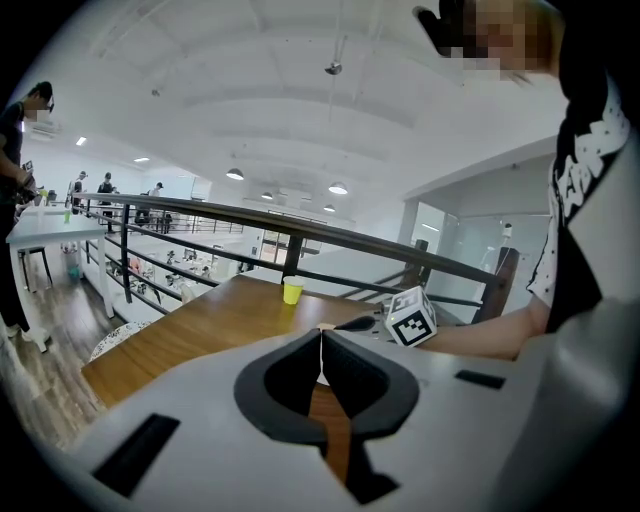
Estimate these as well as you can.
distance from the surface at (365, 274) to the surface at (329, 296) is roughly 1.65 m
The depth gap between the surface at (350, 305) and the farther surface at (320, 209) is 4.42 m.
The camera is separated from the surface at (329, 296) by 0.64 m.
